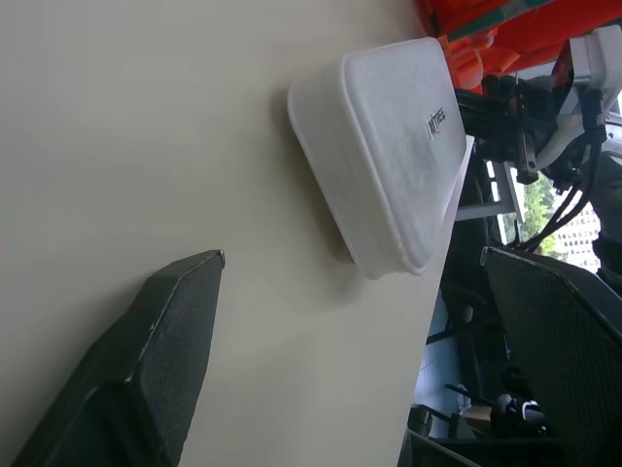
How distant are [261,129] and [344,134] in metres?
0.028

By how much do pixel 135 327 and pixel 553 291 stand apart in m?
0.076

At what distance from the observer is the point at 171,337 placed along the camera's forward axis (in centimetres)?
6.8

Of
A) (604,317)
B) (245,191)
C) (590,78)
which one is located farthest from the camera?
(590,78)

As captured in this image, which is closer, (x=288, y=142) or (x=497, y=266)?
(x=497, y=266)

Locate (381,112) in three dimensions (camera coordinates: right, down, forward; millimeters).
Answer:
(24, -42, 132)

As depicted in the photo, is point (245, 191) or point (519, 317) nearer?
point (519, 317)

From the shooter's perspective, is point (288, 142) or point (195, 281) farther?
point (288, 142)

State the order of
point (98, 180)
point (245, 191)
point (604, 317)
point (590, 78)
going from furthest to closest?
point (590, 78), point (245, 191), point (98, 180), point (604, 317)

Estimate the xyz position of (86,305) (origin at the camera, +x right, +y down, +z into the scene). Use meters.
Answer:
(-0.047, 0.015, 0.079)

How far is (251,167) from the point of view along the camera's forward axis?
0.122 meters

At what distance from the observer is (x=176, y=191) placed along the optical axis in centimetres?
10.0

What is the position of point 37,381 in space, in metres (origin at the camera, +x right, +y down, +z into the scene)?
(-0.052, 0.028, 0.071)

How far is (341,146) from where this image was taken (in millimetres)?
130

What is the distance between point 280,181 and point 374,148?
0.034 meters

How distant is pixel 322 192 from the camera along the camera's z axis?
156mm

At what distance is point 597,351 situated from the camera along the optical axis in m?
0.061

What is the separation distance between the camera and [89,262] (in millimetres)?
81

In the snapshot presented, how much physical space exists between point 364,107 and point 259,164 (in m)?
0.039

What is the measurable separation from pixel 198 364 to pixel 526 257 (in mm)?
75

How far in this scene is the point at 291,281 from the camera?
13.0 cm

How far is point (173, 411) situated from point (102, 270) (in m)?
0.035

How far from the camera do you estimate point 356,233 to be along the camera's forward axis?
147 millimetres
